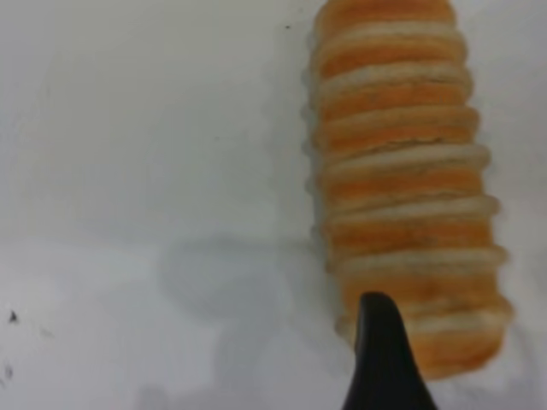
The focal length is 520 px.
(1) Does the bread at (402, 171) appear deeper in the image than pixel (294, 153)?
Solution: No.
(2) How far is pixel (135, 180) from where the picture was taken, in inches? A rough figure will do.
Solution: 7 in.
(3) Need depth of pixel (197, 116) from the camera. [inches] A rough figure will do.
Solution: 7 in.
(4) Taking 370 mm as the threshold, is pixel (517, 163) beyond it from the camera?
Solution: No.
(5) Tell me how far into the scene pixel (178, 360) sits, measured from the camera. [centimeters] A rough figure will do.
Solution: 16 cm.
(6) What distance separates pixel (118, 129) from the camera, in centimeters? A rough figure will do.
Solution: 18 cm.
